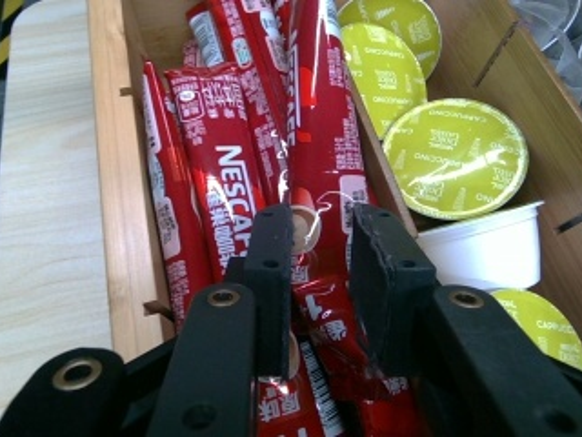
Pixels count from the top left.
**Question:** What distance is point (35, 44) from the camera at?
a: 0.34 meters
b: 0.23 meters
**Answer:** b

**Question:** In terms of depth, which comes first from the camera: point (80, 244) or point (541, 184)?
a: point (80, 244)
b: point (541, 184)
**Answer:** b

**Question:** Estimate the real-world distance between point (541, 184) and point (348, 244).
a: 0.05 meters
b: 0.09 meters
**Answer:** b

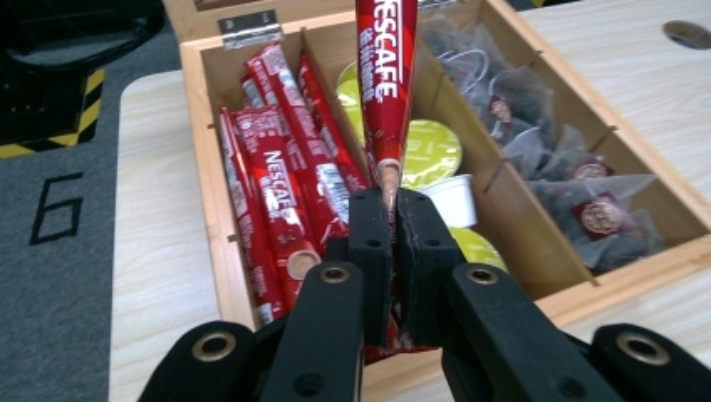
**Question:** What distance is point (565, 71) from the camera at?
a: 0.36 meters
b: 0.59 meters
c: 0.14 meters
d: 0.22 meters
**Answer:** d

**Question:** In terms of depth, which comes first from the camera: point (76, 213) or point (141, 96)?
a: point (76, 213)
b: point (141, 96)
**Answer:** b

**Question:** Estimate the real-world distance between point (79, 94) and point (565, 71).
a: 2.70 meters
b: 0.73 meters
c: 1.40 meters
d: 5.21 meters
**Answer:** c

